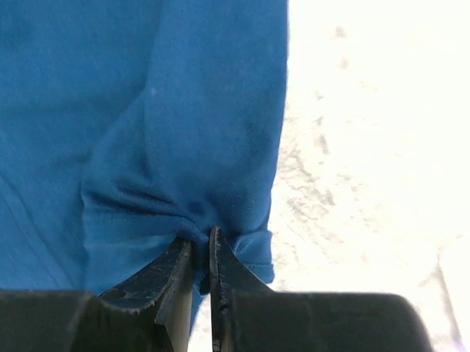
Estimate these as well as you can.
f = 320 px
How far is the blue cloth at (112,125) from my fingertips? Reply in plain English.
=> That's about 6.5 cm.
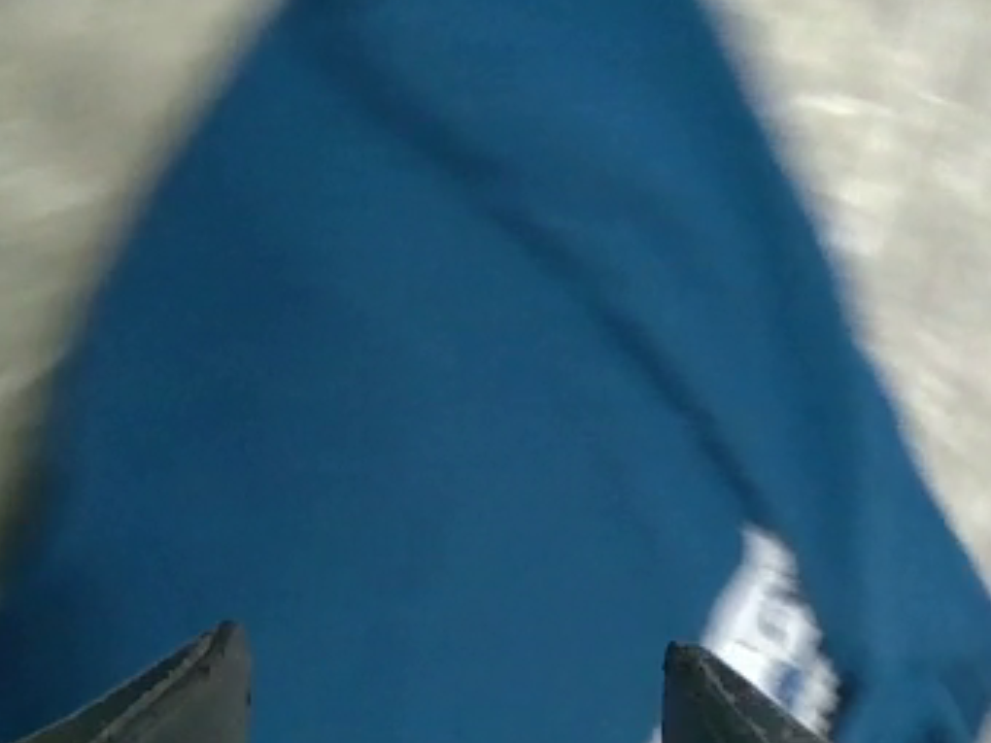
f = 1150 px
How far is the blue cloth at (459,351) from my fingertips? Reply in plain English.
=> That's about 13.1 cm.
